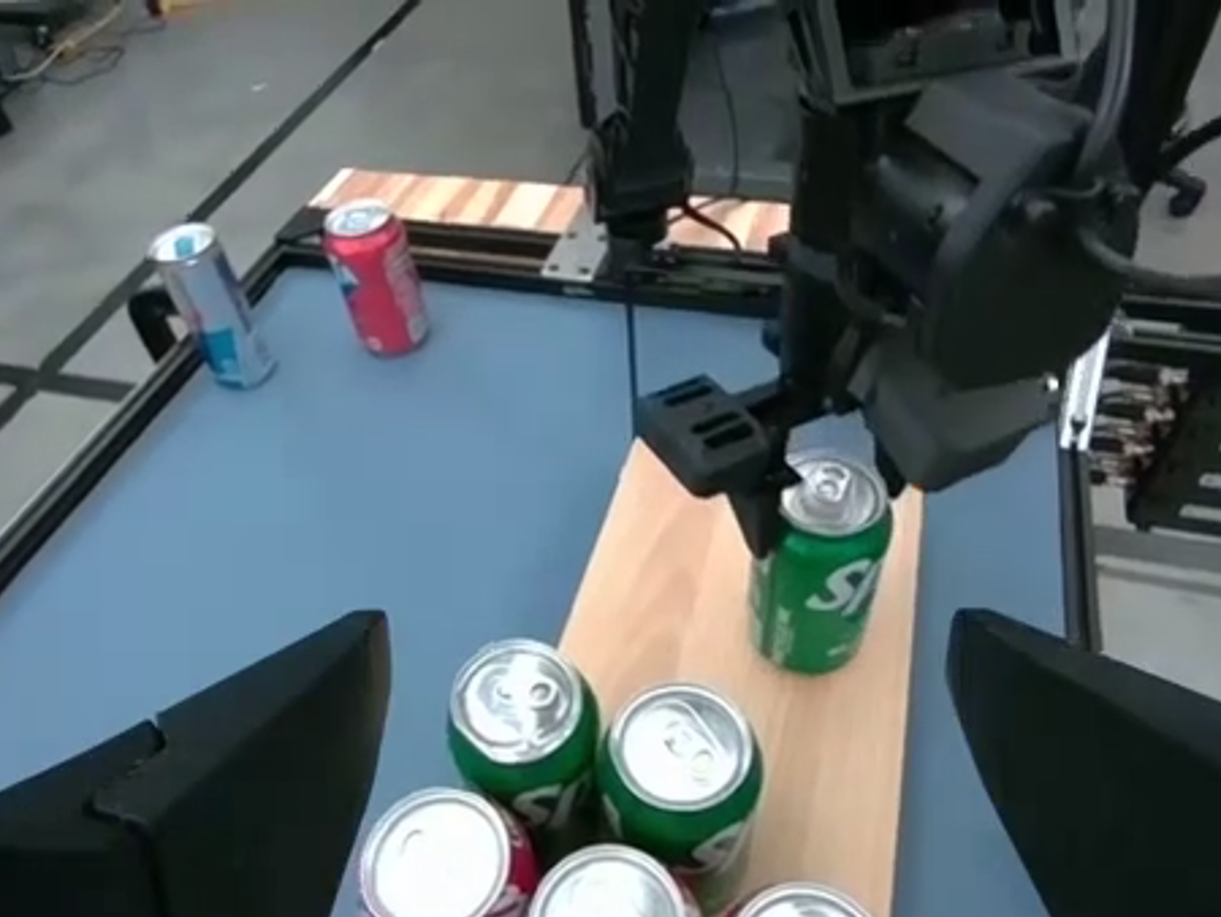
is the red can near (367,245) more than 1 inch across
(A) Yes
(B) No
A
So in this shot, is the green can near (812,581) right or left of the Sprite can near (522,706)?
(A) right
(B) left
A
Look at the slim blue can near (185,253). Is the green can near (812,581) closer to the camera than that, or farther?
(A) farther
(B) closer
B
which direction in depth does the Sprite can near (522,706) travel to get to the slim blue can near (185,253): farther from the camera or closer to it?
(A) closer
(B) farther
B
